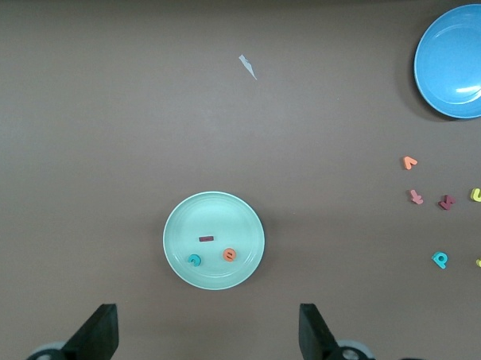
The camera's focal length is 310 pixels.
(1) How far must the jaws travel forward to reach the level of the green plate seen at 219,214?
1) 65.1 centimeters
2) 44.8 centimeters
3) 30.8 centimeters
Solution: 2
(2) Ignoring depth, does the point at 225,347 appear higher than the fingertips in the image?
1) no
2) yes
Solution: 1
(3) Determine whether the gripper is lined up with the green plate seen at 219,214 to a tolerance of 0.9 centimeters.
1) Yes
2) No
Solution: 2
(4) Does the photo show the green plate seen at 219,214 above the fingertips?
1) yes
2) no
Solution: 1
